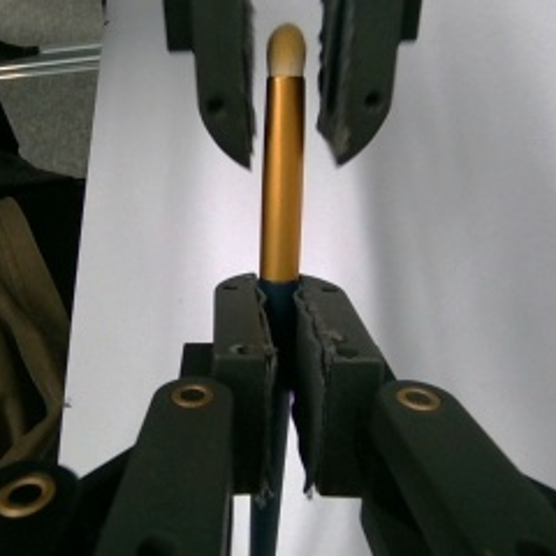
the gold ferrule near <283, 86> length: 36 millimetres
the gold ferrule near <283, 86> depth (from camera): 84 millimetres
